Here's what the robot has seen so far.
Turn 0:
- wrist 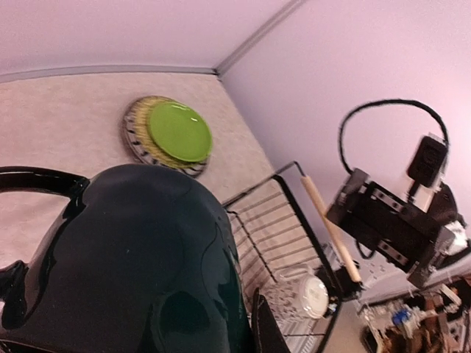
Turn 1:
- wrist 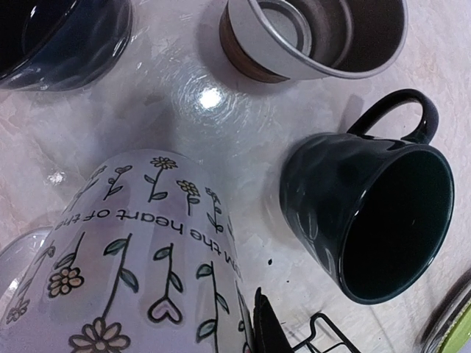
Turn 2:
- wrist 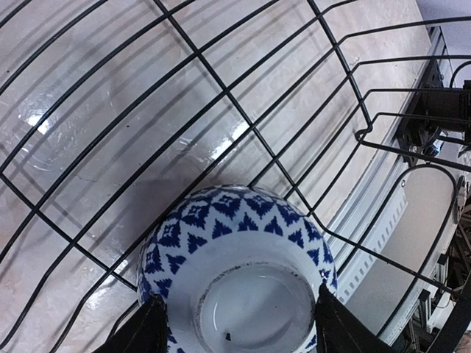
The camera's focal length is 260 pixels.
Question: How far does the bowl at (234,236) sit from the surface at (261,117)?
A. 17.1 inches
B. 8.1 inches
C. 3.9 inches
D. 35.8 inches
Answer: C

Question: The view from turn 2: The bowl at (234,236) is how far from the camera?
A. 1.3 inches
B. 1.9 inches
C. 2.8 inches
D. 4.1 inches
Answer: D

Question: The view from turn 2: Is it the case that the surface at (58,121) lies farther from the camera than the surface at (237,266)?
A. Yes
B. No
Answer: A

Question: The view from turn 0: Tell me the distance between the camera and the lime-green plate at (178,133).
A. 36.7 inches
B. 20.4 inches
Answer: B

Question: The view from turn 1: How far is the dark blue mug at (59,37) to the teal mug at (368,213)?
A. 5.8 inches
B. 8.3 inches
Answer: B

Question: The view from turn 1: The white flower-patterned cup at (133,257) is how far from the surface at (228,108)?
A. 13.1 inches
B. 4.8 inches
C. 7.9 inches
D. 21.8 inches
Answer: B

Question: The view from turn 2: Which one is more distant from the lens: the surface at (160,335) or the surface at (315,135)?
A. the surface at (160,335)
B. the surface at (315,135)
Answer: B

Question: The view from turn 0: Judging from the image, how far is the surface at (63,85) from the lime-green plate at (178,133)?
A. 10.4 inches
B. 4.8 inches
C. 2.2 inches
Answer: A

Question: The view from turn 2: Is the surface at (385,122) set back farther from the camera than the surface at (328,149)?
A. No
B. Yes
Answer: B

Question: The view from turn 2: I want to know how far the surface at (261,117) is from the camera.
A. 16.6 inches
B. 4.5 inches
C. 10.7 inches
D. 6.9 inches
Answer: D

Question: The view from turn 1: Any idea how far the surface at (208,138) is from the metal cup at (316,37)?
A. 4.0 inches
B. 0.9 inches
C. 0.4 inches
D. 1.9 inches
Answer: A

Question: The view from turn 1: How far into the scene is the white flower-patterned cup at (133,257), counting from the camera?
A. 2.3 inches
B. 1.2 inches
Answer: A

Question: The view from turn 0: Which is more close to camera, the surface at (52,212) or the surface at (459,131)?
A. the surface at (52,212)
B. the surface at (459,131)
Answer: A

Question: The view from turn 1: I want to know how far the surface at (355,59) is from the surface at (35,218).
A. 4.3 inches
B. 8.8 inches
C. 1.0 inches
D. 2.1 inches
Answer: B

